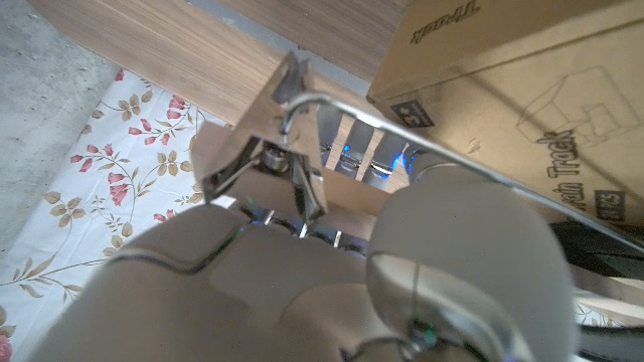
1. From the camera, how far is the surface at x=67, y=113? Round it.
Looks like 17 inches.
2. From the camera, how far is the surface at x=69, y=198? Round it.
Looks like 16 inches.
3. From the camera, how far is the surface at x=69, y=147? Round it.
Looks like 18 inches.
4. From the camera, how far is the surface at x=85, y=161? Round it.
Looks like 17 inches.
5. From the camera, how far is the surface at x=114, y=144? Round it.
Looks like 17 inches.
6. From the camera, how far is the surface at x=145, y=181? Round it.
Looks like 17 inches.
